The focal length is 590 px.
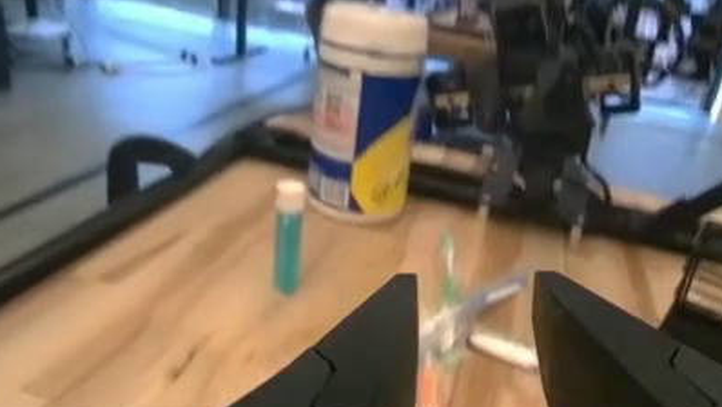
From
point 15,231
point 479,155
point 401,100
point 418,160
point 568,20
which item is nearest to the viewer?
point 568,20

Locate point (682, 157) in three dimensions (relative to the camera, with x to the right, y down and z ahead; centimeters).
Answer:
(208.3, -29.8, 356.9)

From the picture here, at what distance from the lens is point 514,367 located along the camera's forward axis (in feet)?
1.444

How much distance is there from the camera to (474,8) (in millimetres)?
2102

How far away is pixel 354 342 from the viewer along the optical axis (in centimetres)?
7.6

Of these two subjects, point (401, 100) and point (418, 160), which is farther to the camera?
point (418, 160)

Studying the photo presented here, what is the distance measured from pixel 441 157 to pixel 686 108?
4015 mm

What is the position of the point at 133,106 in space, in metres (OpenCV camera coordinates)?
(-1.287, -0.560, 3.505)

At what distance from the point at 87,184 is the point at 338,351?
8.970 ft

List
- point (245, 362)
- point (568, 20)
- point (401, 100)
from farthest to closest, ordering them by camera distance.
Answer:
point (401, 100) > point (568, 20) > point (245, 362)

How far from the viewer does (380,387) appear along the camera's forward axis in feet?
0.213

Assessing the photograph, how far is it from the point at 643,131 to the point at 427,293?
406.8 centimetres

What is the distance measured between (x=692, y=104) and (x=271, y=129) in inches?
164.36

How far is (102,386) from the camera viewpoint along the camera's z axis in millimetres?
395

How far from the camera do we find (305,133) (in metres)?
0.807

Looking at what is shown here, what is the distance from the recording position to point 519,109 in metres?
0.502

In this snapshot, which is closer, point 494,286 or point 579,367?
point 579,367

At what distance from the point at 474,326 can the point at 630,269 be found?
0.223 m

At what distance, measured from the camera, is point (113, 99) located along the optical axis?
11.801ft

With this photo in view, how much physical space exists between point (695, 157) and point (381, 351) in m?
4.159

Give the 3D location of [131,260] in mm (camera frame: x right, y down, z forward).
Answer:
(-193, 48, 526)

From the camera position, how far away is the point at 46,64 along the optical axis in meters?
4.044

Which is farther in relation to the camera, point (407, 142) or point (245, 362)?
point (407, 142)
